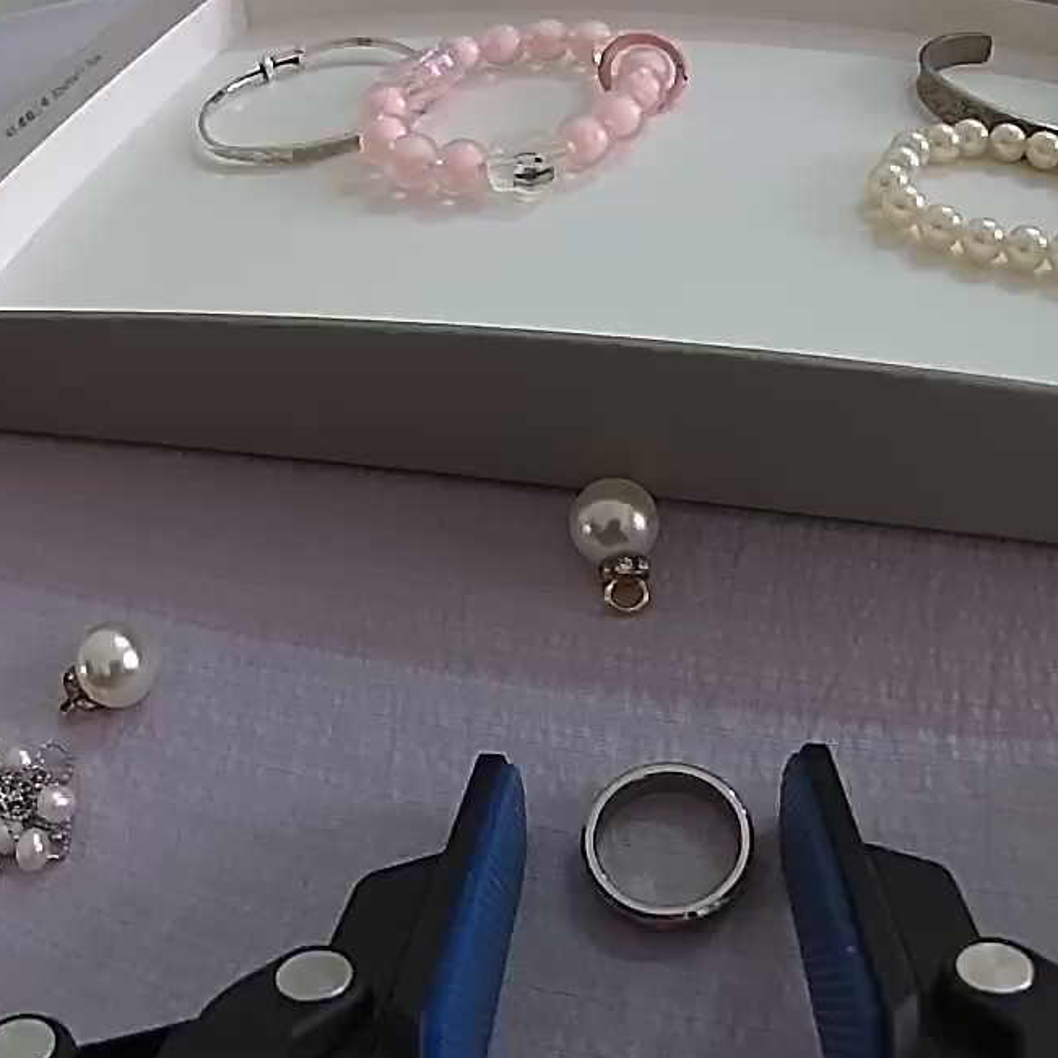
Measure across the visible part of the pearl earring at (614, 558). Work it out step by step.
True span ≈ 2.0 cm
Edges: (614, 478), (614, 615)
Span in pixels = 615 - 478 = 137 px
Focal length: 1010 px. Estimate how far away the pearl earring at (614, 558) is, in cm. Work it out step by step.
Distance from the camera = focal length · true span / span in pixels = 1010 · 2.0 / 137 = 14.7 cm
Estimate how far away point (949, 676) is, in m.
0.140
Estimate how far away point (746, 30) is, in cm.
27.3
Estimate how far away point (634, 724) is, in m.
0.137
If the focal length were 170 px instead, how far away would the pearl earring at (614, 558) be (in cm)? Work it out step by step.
Distance from the camera = focal length · true span / span in pixels = 170 · 2.0 / 137 = 2.5 cm
